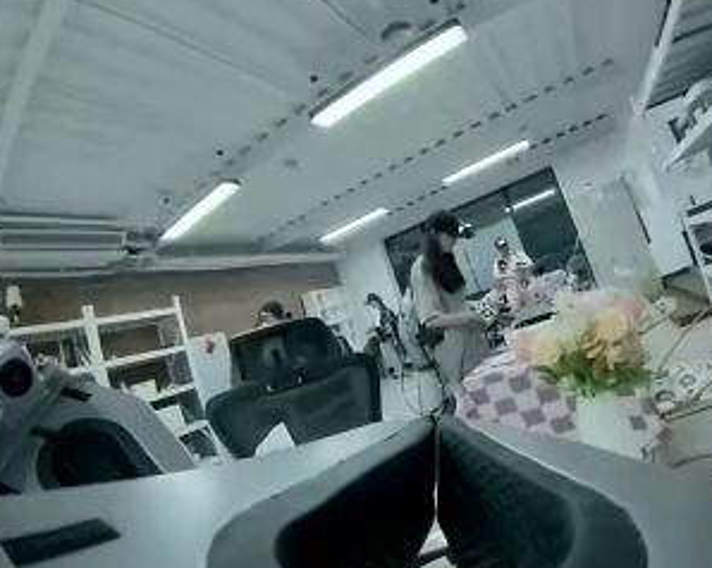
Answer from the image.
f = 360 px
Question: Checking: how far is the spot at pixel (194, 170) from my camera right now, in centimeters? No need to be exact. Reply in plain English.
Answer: The camera sees the spot at pixel (194, 170) at a depth of 337 centimeters.

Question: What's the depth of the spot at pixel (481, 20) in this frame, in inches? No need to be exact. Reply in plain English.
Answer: From the lens, the spot at pixel (481, 20) is about 76 inches away.

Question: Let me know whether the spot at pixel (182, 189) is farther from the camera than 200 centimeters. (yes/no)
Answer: Yes.

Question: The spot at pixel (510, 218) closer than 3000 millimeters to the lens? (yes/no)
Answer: No.

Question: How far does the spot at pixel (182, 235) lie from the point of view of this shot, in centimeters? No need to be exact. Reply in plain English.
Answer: The spot at pixel (182, 235) has a depth from the camera of 464 centimeters.

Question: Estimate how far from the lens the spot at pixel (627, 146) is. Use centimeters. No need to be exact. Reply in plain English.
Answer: From the lens, the spot at pixel (627, 146) is about 375 centimeters away.

